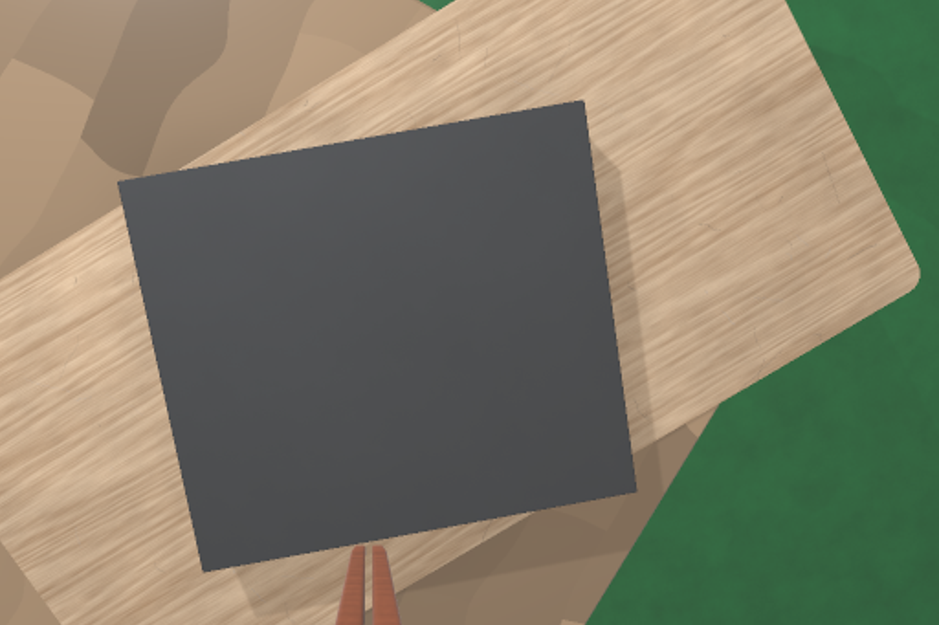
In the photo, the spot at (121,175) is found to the left of the gripper.
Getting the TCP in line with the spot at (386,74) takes 1 centimetre right and 10 centimetres up.
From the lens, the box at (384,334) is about 36 centimetres away.
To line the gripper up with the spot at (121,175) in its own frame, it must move 5 centimetres up.
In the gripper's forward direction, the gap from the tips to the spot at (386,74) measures 30 centimetres.
